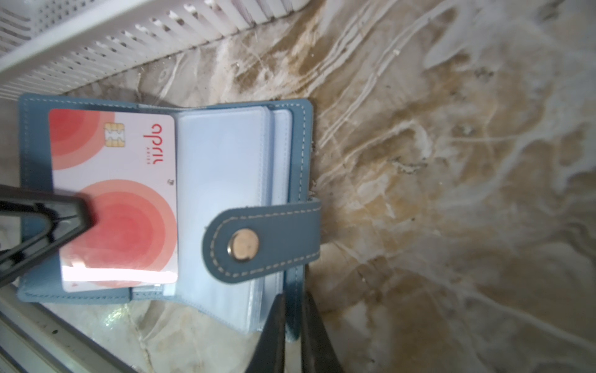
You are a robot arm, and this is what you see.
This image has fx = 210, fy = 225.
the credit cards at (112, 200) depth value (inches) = 4
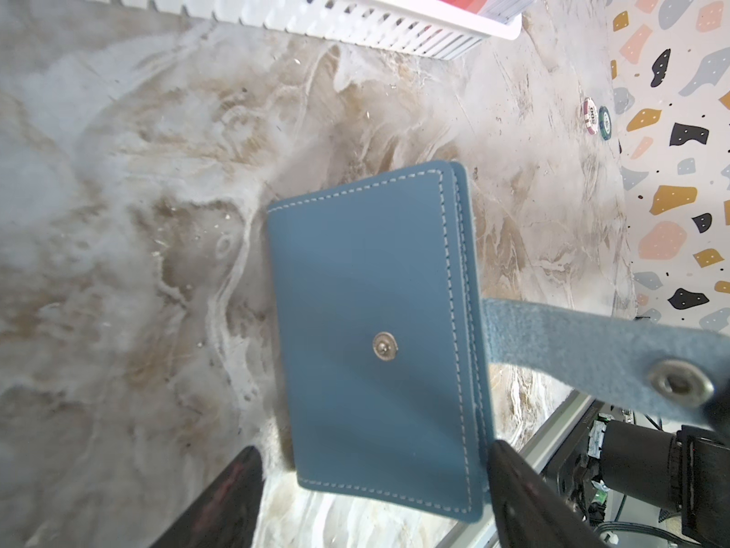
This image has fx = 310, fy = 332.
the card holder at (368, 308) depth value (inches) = 4
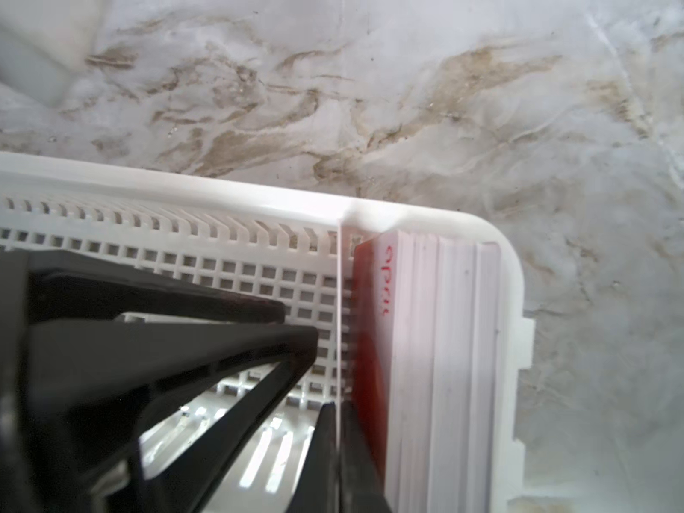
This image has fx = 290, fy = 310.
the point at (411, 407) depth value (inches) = 3
